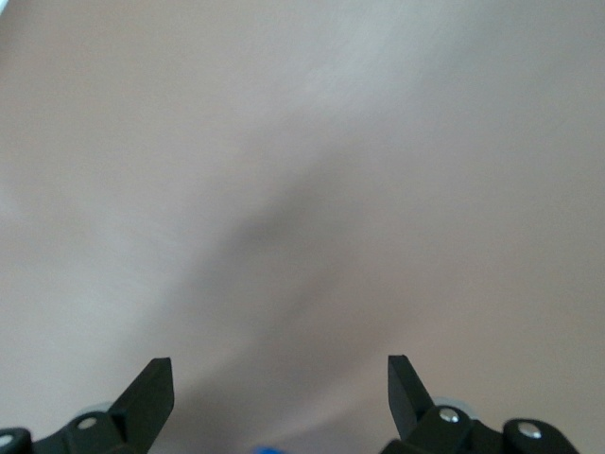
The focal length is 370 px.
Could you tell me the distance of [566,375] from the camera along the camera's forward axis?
0.470 m

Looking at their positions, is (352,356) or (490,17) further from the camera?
(352,356)

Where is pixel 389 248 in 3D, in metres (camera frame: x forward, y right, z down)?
(0.430, 0.100, 0.023)

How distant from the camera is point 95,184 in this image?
426 mm

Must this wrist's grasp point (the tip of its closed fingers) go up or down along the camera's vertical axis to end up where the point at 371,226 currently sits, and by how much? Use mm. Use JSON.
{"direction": "up", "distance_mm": 62}

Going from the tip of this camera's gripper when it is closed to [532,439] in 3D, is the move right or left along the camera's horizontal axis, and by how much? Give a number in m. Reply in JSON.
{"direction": "right", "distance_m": 0.068}

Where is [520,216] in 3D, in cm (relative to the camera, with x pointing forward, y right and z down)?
(40.9, 24.3, -1.4)

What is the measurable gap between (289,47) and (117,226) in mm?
287

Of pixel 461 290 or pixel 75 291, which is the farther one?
pixel 75 291

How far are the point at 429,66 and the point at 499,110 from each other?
0.087 meters

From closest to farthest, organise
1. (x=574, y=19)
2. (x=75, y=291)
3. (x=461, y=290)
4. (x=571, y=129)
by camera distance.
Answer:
(x=574, y=19)
(x=571, y=129)
(x=461, y=290)
(x=75, y=291)

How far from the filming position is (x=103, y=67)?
385 mm

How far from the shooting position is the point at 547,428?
93mm

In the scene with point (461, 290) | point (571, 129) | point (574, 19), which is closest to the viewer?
point (574, 19)

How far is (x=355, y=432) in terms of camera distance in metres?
0.518

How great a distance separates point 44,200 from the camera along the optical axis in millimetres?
436

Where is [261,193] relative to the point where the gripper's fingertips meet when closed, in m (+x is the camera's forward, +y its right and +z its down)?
(0.255, -0.039, -0.100)

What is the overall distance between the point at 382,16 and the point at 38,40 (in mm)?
356

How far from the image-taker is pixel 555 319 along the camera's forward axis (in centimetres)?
44.6

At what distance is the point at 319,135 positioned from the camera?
395 mm

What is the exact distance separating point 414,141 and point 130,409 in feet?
1.178

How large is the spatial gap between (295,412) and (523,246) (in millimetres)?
369

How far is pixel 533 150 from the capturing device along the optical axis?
387mm

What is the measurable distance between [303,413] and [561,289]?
0.369 metres

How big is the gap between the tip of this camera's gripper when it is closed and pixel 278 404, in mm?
394

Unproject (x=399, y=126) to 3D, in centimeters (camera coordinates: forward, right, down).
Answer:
(38.7, 10.0, -10.8)

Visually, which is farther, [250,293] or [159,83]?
[250,293]
